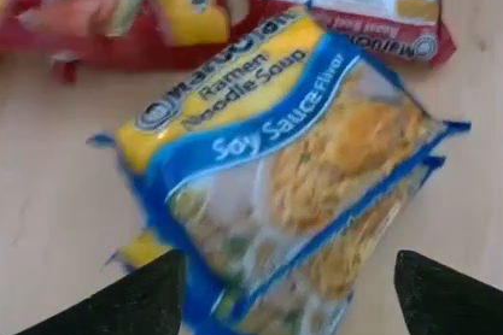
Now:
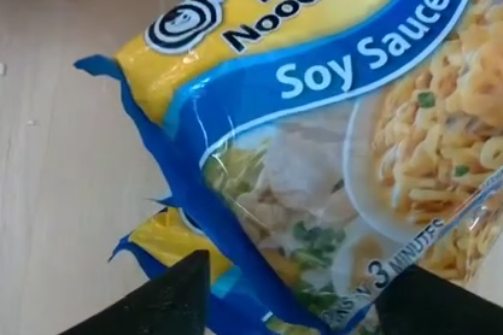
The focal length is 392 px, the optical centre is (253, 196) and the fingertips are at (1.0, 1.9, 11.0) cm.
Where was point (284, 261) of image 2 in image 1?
[213, 260]
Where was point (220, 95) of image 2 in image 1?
[178, 158]
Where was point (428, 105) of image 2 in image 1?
[307, 161]
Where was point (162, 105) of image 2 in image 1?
[142, 164]
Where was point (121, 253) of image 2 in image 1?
[111, 264]
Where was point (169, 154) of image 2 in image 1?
[146, 195]
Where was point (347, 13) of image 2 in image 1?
[256, 101]
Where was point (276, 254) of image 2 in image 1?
[209, 256]
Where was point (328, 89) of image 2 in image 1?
[243, 154]
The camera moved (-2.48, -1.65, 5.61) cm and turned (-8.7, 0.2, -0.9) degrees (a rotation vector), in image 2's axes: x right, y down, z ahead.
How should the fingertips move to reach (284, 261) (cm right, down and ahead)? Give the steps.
In image 1: (213, 260)
Lens distortion: small
Corrected for the turn = (213, 260) rotated by (8.7, -0.2, 0.9) degrees = (212, 199)
Parallax in x = 212 - 284 = -72 px
Pixels from centre = 212 - 253 = -41 px
Depth = (focal length * move right - pixels from centre * move ahead) / parallax = (392 * (-2.48) - (-41) * 5.61) / (-72) = (-972.16 - (-230.01)) / (-72) = -742.15 / (-72) = 10.3 cm
Right of the camera = (x - centre x) * depth / focal length = (284 - 253) * 10.3 / 392 = 0.8 cm
Down from the camera = (y - centre y) * depth / focal length = (261 - 196) * 10.3 / 392 = 1.7 cm
Offset = (right, down, depth) - fingertips = (0.8, 1.7, 10.3) - (1.0, 1.9, 11.0) = (-0.2, -0.2, -0.7) cm
Is that point where the fingertips would close? yes
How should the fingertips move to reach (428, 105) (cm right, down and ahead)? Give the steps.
In image 1: (307, 161)
Lens distortion: small
Corrected for the turn = (307, 161) rotated by (8.7, -0.2, 0.9) degrees = (308, 101)
Parallax in x = 308 - 428 = -120 px
Pixels from centre = 308 - 253 = 55 px
Depth = (focal length * move right - pixels from centre * move ahead) / parallax = (392 * (-2.48) - 55 * 5.61) / (-120) = (-972.16 - 308.55) / (-120) = -1280.71 / (-120) = 10.7 cm
Right of the camera = (x - centre x) * depth / focal length = (428 - 253) * 10.7 / 392 = 4.8 cm
Down from the camera = (y - centre y) * depth / focal length = (105 - 196) * 10.7 / 392 = -2.5 cm
Offset = (right, down, depth) - fingertips = (4.8, -2.5, 10.7) - (1.0, 1.9, 11.0) = (3.8, -4.4, -0.3) cm
Is that point where the fingertips would close? no
